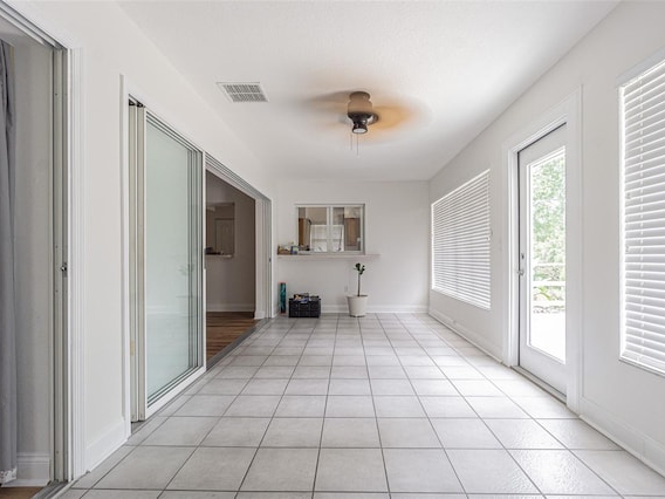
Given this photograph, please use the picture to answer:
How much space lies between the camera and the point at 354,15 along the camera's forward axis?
206 cm

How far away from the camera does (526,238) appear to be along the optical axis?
10.2 feet

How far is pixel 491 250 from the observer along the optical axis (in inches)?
151

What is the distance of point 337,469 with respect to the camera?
1.75 m

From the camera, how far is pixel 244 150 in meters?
4.51

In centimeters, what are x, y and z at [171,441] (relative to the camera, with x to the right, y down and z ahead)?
(-94, 113, 207)

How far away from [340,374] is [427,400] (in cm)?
88

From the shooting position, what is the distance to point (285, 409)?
245cm

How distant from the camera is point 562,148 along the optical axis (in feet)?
8.36

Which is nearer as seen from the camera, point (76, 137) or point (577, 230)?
point (76, 137)

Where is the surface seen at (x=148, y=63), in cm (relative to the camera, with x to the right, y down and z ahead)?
(-122, -123, 234)

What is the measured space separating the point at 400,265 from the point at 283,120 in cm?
397

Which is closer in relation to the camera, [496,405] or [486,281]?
[496,405]

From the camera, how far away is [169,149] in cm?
269

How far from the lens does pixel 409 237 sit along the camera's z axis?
6.75m

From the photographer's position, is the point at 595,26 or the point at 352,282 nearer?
the point at 595,26

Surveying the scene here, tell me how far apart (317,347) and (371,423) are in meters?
1.99

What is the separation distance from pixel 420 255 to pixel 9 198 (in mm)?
6032

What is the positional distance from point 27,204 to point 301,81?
2.03 m

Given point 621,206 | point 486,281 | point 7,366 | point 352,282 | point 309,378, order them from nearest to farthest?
1. point 7,366
2. point 621,206
3. point 309,378
4. point 486,281
5. point 352,282

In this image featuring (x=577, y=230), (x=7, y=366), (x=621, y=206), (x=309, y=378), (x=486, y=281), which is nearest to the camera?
(x=7, y=366)

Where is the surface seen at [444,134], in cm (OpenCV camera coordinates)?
(134, -138, 408)

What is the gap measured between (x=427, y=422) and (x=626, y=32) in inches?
101
